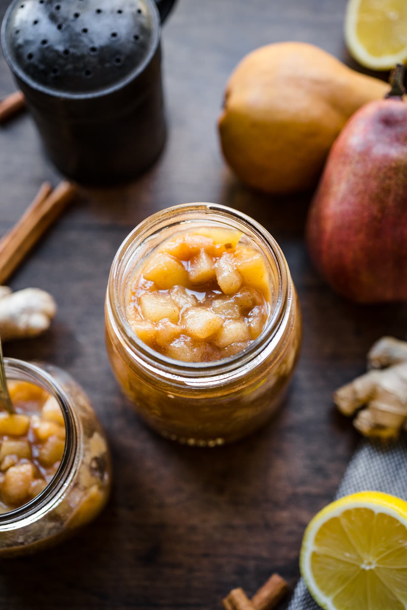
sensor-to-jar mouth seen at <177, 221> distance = 37 centimeters.
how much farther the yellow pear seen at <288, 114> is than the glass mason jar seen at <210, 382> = 8 centimeters.
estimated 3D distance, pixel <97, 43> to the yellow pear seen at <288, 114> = 9 centimeters.
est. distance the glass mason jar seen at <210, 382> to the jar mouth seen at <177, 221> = 8 centimeters.
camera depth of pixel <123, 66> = 39 centimeters.
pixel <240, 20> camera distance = 48 centimeters.
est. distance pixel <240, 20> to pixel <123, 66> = 11 centimeters.
